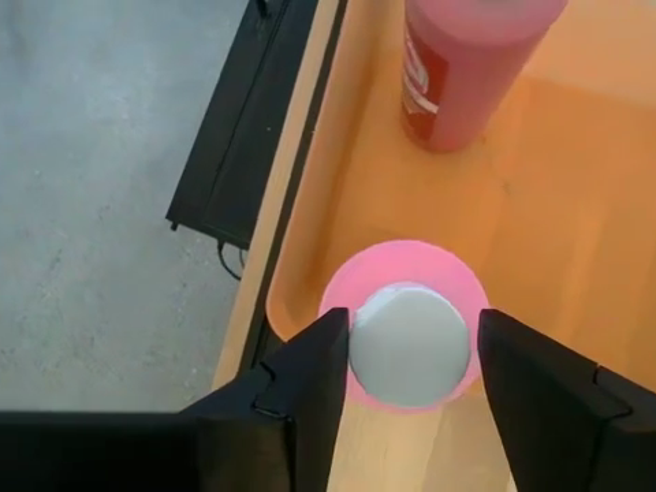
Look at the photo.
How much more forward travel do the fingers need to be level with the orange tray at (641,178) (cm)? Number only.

15.6

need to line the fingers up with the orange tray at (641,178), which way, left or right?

right

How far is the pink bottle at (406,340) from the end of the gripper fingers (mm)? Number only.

14

